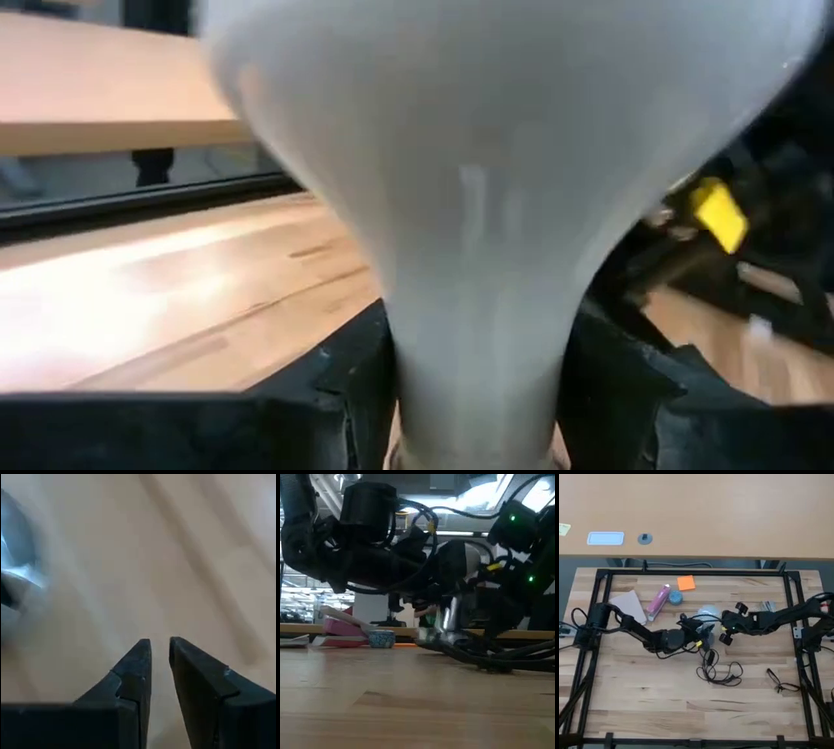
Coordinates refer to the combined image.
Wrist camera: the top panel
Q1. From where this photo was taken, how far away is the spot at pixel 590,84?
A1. about 1.8 in

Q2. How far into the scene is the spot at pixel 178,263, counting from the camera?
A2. about 10.1 in

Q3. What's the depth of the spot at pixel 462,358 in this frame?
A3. about 2.7 in

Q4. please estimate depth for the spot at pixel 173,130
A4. about 14.6 in

